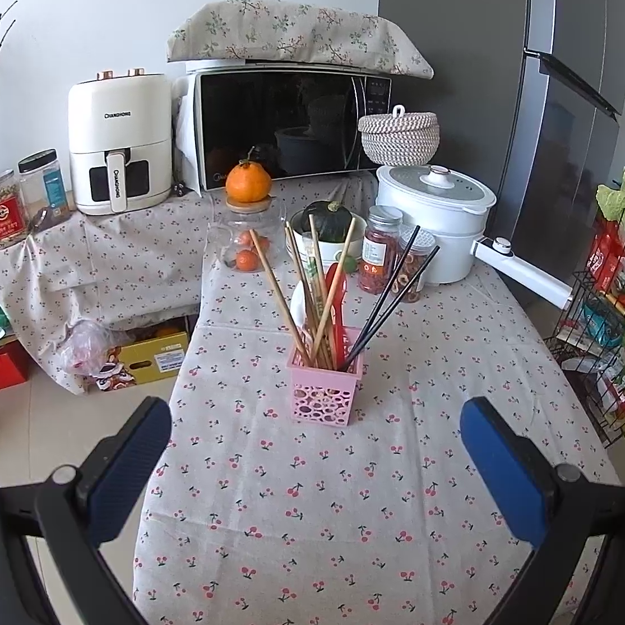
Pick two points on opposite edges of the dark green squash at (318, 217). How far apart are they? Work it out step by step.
True span ≈ 8.7 cm
Endpoints: (303, 212), (347, 227)
Span in the image = sqrt((347 - 303)^2 + (227 - 212)^2) = 46 px
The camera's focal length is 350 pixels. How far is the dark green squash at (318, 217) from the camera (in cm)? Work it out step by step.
Depth = focal length * true span / span in the image = 350 * 8.7 / 46 = 66.2 cm
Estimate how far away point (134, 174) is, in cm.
59.0
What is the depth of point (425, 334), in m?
0.528
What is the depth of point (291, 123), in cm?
65.0
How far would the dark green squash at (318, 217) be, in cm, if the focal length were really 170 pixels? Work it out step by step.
Depth = focal length * true span / span in the image = 170 * 8.7 / 46 = 32.2 cm
